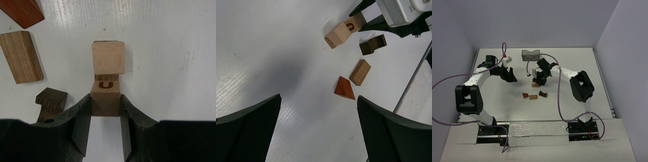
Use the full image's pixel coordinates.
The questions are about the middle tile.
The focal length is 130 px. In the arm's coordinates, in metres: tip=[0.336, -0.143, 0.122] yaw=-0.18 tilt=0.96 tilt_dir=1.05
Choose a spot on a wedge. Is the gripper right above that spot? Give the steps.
Wedge: pixel (344, 88)
Spot straight below the gripper: (294, 90)
Offset right in the picture ≈ 0.097 m
Offset up in the picture ≈ 0.004 m
Picture right, in the arm's axes = (cos(yaw), sin(yaw)) = (cos(-0.18), sin(-0.18)) = (0.984, -0.179)
Picture up, in the arm's axes = (-sin(yaw), cos(yaw)) = (0.179, 0.984)
Move = offset right × picture right + offset up × picture up = 0.097 × (0.984, -0.179) + 0.004 × (0.179, 0.984) = (0.096, -0.013) m
New position = tip + move = (0.336, -0.143) + (0.096, -0.013) = (0.432, -0.156) m
Distance to move = √(0.096² + (-0.013)²) = 0.097 m
Lined up (within 0.02 m)? 0.097 ≥ 0.02, so no
